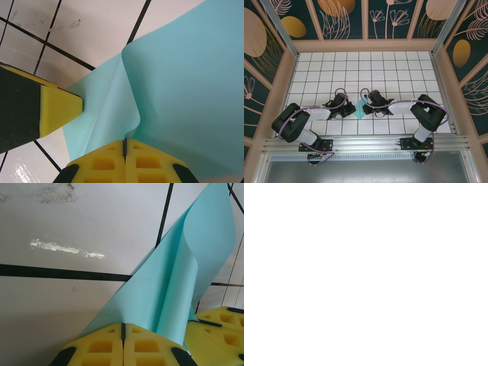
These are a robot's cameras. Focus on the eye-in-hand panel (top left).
the paper at (x=187, y=87) distance from viewpoint:
9.3 centimetres
nearer item, the spot at (x=217, y=79) vs the spot at (x=93, y=45):
The spot at (x=217, y=79)
viewer distance to the spot at (x=223, y=86):
8.4 centimetres
the spot at (x=238, y=26) depth from viewpoint:
8.3 centimetres
estimated 3D distance, the spot at (x=93, y=45) to the paper at (x=187, y=87):
8.5 centimetres
the spot at (x=109, y=132) range from camera:
11.0 centimetres
farther from camera (the spot at (x=39, y=13) vs the spot at (x=37, y=85)):
The spot at (x=39, y=13)
